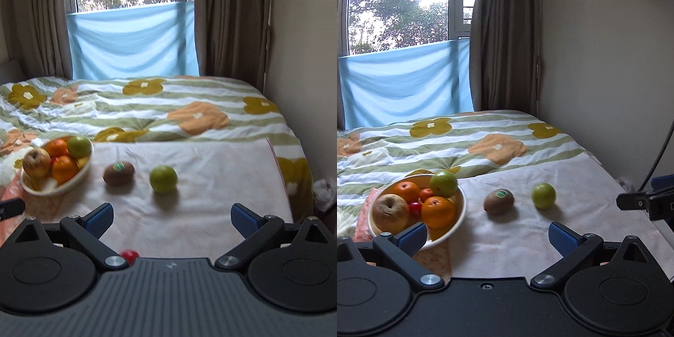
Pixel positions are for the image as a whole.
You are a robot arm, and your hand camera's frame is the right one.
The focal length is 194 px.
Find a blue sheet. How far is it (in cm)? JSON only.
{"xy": [405, 85], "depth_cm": 132.5}
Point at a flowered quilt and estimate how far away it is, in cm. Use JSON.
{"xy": [444, 145], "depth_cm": 97.4}
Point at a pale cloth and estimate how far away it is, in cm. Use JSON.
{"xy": [517, 249], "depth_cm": 31.2}
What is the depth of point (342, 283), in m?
0.045
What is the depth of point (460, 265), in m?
0.286
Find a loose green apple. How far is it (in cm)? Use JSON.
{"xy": [543, 195], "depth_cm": 37.0}
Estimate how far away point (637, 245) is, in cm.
7.1
